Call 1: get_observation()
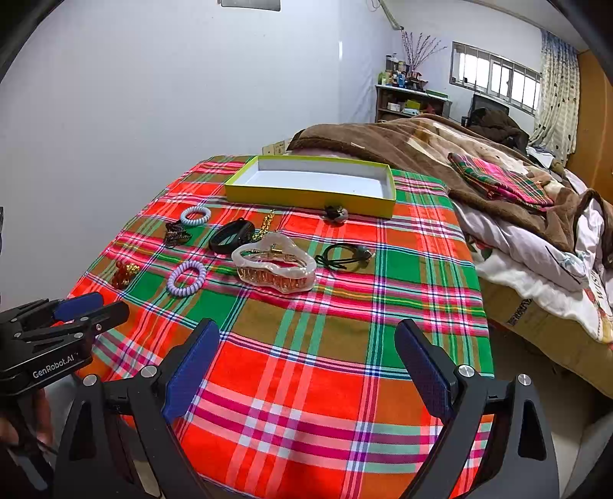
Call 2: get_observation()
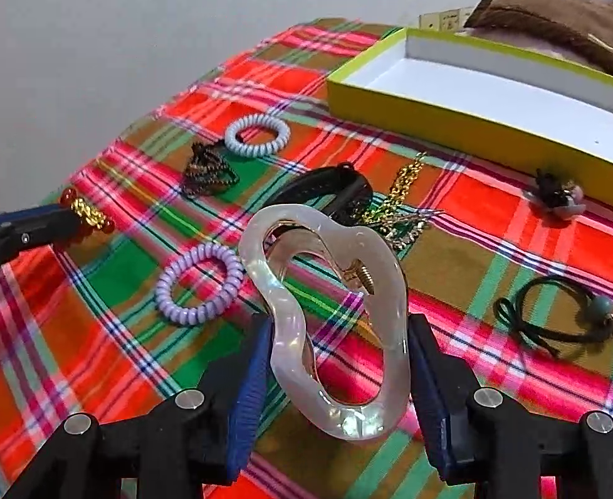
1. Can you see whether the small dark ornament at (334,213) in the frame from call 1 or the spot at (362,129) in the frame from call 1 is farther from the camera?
The spot at (362,129) in the frame from call 1.
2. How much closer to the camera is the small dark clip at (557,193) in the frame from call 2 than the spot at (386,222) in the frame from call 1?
142 mm.
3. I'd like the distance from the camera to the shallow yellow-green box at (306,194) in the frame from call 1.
Approx. 341 mm.
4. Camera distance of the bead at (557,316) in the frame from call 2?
Approx. 159 mm.
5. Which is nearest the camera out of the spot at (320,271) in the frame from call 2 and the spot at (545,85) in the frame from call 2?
The spot at (320,271) in the frame from call 2.
